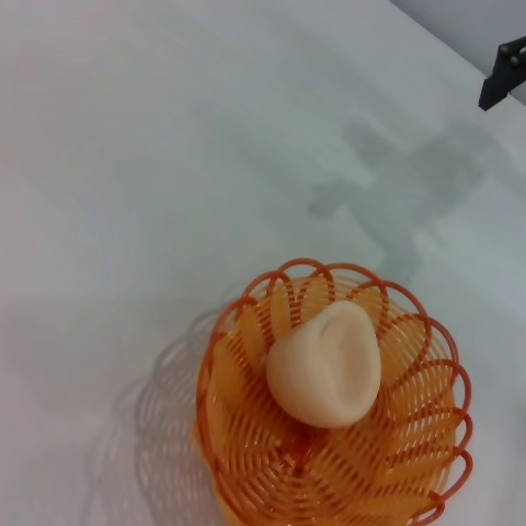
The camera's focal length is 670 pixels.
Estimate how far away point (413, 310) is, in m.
0.432
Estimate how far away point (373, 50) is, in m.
0.624
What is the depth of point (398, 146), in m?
0.547
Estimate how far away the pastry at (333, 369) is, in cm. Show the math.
Actual span ≈ 6.0 cm
Endpoints: (282, 406), (376, 339)
Span in pixels = √((376 - 282)² + (406 - 339)²) = 115 px
Distance = focal length × actual span / span in pixels = 670 × 6.0 / 115 = 35.0 cm
